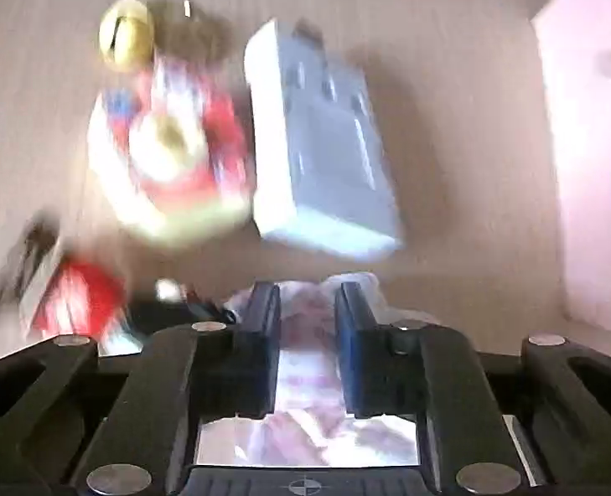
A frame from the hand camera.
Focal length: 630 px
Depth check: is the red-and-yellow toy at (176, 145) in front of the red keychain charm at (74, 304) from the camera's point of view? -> No
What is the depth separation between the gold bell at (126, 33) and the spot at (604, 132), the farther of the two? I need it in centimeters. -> 5.9
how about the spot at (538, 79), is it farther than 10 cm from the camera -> Yes
